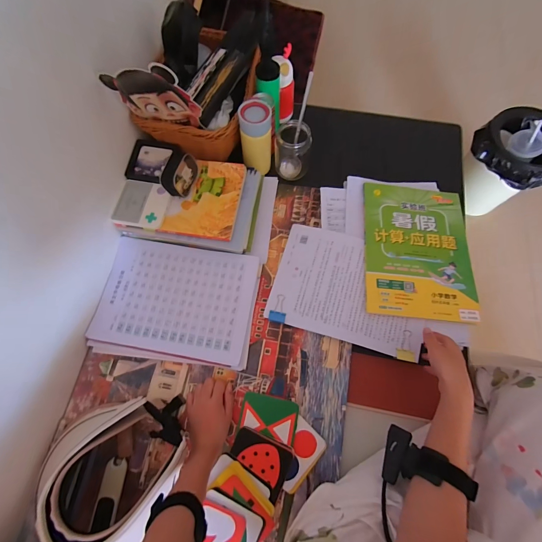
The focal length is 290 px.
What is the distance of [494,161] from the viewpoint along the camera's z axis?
2.622 ft

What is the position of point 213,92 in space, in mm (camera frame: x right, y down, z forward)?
(-109, -337, 539)

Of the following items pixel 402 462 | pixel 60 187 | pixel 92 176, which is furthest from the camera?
pixel 92 176

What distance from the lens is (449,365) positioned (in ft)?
1.356

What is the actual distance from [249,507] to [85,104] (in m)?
0.685

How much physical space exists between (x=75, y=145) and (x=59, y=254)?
177 mm

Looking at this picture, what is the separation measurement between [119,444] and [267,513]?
267 mm

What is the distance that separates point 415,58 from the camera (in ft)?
4.249

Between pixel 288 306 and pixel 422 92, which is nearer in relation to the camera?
pixel 288 306

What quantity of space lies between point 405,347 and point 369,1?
1615 mm

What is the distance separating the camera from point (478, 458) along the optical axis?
402mm

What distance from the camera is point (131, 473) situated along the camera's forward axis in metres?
0.479

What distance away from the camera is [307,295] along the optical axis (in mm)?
566

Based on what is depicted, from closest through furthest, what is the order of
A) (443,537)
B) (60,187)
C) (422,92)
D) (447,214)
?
(443,537) < (60,187) < (447,214) < (422,92)

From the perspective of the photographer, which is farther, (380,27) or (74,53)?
(380,27)

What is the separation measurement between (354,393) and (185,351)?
31.5 cm

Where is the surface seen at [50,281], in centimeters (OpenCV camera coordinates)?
(-35.0, 1.7, 45.6)

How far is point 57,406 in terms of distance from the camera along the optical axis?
489mm

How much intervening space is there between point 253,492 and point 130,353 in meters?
0.319

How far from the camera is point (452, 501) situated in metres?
0.328

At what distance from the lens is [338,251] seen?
1.910 feet

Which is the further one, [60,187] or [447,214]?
[447,214]

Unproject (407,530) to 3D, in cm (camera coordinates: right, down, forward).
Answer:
(15.9, 30.2, 33.7)
